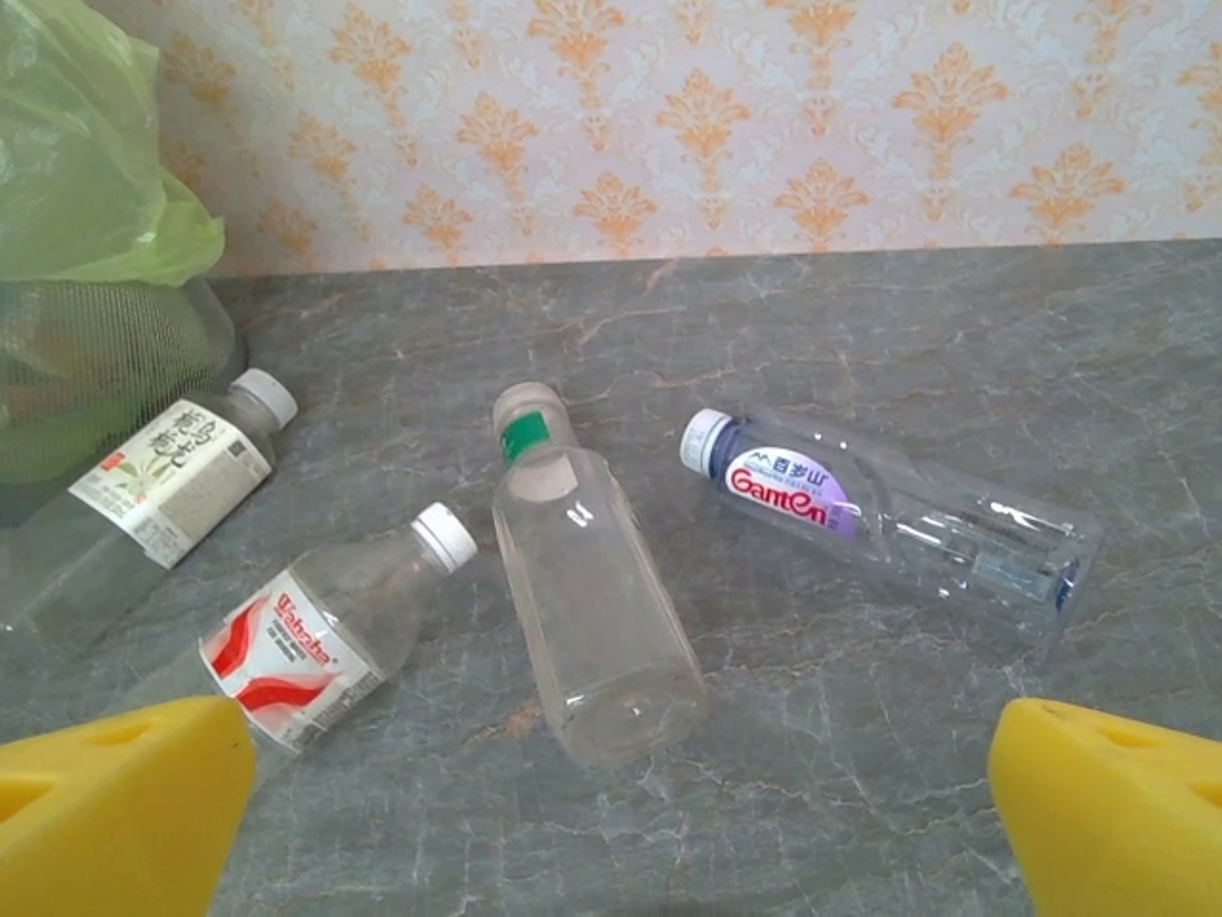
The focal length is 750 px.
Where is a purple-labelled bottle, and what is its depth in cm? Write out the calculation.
Pixel: (877, 507)
Endpoints: (693, 417), (1077, 588)
Apparent span = √((1077 − 693)² + (588 − 417)²) = 420 px
Actual span ≈ 17.7 cm
Distance from the camera = focal length × actual span / apparent span = 750 × 17.7 / 420 = 31.6 cm
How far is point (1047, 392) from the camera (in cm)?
39.3
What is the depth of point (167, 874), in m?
0.078
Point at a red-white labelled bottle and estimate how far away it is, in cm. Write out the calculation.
Pixel: (314, 640)
Endpoints: (262, 588), (353, 704)
Apparent span = √((353 − 262)² + (704 − 588)²) = 147 px
Actual span ≈ 6.5 cm
Distance from the camera = focal length × actual span / apparent span = 750 × 6.5 / 147 = 33.2 cm
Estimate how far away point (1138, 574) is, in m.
0.319
